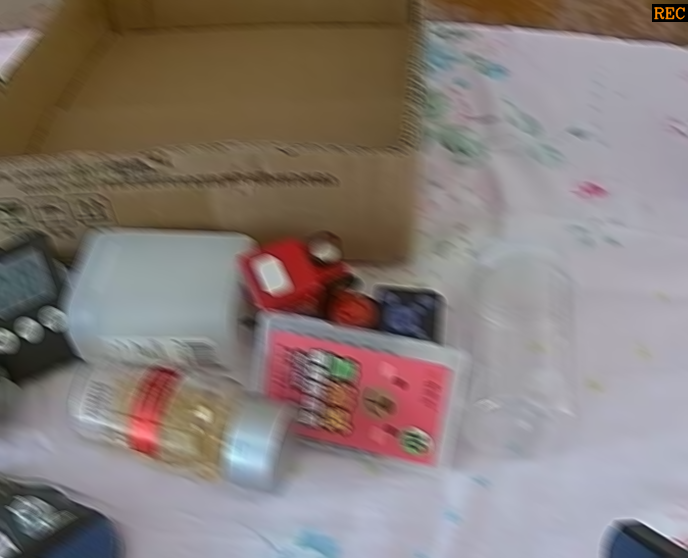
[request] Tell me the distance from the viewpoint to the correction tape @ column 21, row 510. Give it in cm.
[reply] Roughly 29.6 cm from the viewpoint.
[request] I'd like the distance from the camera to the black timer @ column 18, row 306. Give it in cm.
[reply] Maybe 35.8 cm.
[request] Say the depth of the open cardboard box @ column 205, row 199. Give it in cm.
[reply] Roughly 36.2 cm from the viewpoint.
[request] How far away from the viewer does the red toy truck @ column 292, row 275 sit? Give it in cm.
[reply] That's 32.8 cm.
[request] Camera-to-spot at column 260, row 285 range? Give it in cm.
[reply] Roughly 32.5 cm from the viewpoint.
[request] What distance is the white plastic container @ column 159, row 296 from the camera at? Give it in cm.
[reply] The white plastic container @ column 159, row 296 sits about 33.7 cm away.
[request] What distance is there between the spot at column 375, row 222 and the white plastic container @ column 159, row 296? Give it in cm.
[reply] Around 10.8 cm, point to point.
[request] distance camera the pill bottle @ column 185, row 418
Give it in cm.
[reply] I'd estimate 29.1 cm.
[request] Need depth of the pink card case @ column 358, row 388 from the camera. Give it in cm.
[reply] It's about 30.9 cm away.
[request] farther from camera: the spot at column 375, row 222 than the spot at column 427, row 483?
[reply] Yep.
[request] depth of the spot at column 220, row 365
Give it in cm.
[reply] Its depth is about 34.8 cm.
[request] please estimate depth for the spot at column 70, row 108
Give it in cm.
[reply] That's 48.3 cm.
